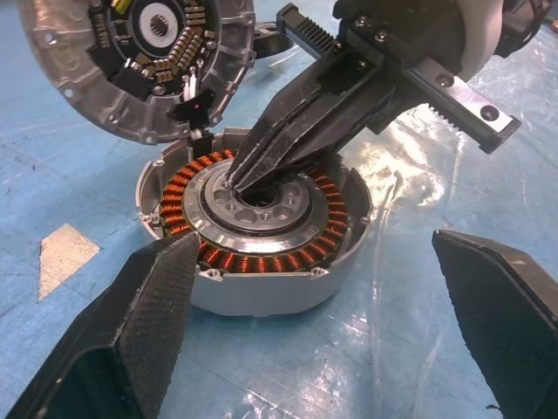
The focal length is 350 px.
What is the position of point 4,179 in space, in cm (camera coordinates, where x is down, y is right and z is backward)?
(-1.7, -14.1, -17.4)

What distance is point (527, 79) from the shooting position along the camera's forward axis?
0.359 metres

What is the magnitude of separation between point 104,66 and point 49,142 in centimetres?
10.0

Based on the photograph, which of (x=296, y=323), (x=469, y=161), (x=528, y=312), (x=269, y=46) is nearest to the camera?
(x=528, y=312)

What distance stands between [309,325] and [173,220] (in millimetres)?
67

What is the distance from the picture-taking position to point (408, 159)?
0.746 ft

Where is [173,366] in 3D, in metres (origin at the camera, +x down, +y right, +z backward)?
(0.037, -0.026, -0.083)

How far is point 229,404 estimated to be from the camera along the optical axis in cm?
11.3

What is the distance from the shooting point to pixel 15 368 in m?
0.114

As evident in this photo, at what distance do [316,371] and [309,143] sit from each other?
8.4 centimetres

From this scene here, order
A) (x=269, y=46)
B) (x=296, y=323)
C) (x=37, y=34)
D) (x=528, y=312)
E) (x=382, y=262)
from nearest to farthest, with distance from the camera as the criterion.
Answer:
(x=528, y=312)
(x=37, y=34)
(x=296, y=323)
(x=382, y=262)
(x=269, y=46)

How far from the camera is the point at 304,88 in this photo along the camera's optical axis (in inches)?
5.39

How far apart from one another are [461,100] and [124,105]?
0.409ft

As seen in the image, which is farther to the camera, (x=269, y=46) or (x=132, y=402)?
(x=269, y=46)

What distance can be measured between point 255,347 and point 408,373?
0.057 m

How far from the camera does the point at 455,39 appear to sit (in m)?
0.129

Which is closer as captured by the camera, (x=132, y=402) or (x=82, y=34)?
(x=132, y=402)

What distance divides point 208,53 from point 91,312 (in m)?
0.126

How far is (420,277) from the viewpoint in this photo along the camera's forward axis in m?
0.159

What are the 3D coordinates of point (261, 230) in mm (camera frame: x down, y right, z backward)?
(6, -7, -128)

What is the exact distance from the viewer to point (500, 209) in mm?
201

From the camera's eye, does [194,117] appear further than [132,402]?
Yes

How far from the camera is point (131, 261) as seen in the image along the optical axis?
3.00 inches
